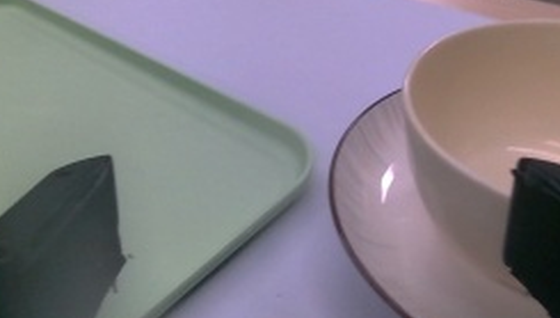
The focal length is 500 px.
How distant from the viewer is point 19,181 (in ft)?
0.843

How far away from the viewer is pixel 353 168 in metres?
0.225

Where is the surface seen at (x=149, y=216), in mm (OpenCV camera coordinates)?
(-62, 27, 235)

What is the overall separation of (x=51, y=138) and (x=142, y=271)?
0.394 feet

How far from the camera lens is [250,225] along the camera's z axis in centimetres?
21.5

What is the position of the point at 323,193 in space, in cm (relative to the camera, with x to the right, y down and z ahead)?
(2.1, 1.7, 24.5)

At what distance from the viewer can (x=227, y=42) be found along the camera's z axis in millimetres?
372

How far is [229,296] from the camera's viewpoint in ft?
0.665

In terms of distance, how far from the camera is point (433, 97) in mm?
205

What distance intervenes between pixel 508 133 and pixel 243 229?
12.7 cm

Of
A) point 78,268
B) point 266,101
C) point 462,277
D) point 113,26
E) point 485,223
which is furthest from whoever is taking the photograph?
point 113,26

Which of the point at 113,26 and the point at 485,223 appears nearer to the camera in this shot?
the point at 485,223

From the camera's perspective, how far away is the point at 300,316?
0.195 meters

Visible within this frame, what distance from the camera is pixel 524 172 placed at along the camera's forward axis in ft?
0.309

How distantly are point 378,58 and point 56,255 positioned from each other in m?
0.302

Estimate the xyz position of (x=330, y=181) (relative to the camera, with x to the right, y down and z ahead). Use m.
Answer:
(0.021, 0.009, 0.207)

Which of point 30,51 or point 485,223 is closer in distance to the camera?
point 485,223

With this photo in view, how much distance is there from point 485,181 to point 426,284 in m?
0.068

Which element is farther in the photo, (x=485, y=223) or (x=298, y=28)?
(x=298, y=28)

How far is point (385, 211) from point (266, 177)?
62 millimetres

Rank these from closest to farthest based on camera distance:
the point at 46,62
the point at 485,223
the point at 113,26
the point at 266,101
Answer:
the point at 485,223 < the point at 266,101 < the point at 46,62 < the point at 113,26

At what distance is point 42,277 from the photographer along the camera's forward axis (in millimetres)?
67
